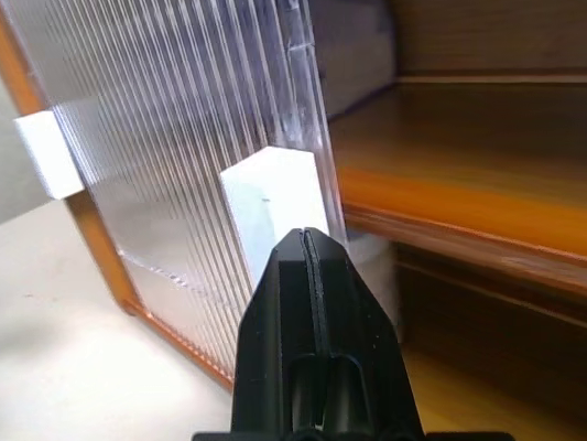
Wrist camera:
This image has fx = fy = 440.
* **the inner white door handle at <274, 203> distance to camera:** 0.110 meters.
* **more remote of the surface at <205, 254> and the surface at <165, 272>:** The surface at <165, 272>.
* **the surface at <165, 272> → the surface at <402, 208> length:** 0.141 meters.
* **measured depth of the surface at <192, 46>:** 0.139 meters.
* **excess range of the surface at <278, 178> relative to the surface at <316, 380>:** 0.037 meters.
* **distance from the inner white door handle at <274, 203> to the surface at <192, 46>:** 0.066 meters.
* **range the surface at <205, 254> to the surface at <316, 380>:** 0.123 meters.
